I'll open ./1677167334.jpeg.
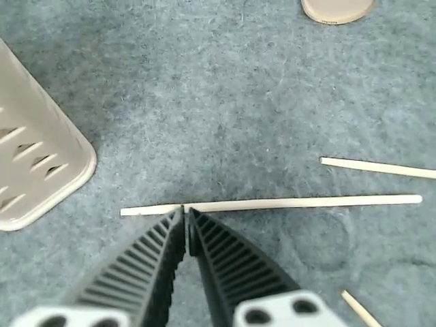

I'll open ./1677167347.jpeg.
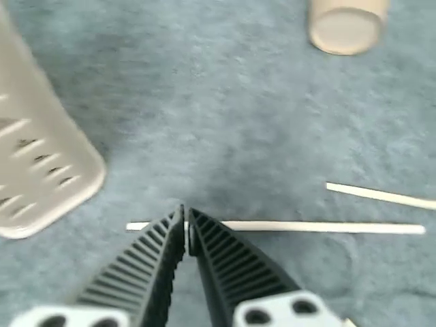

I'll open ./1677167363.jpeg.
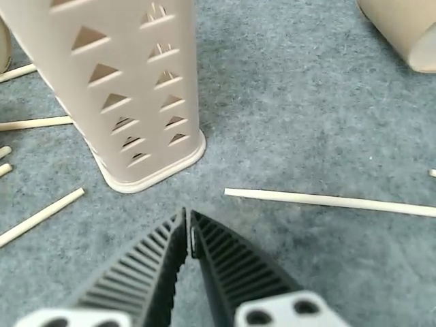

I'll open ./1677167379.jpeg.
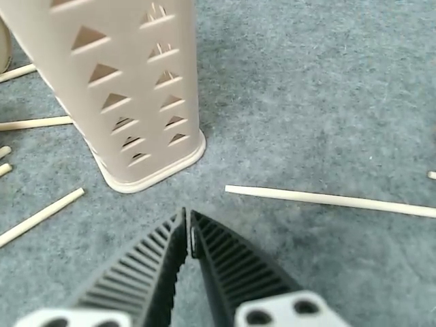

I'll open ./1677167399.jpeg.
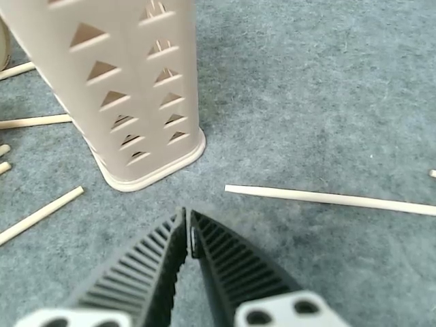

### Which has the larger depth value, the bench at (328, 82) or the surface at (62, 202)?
The bench at (328, 82).

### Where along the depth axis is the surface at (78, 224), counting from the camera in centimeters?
Approx. 17.5cm.

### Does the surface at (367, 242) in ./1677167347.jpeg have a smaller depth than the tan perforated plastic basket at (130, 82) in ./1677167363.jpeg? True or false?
False.

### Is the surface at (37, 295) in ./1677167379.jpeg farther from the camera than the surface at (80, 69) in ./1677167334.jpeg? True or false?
False.

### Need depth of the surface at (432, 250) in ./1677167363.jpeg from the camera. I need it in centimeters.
Approx. 17.0cm.

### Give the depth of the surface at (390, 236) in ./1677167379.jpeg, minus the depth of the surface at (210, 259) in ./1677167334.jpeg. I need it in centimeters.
7.4cm.

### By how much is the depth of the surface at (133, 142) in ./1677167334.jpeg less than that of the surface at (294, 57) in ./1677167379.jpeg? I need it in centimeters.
3.9cm.

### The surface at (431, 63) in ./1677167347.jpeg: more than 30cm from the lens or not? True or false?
False.

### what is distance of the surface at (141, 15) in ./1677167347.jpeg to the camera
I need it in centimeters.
Approx. 20.8cm.

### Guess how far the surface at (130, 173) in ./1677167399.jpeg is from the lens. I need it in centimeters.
Approx. 17.5cm.

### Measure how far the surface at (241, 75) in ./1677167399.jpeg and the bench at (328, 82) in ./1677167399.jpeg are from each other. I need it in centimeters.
Approx. 6.0cm.

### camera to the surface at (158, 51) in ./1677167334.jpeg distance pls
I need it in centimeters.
Approx. 19.7cm.

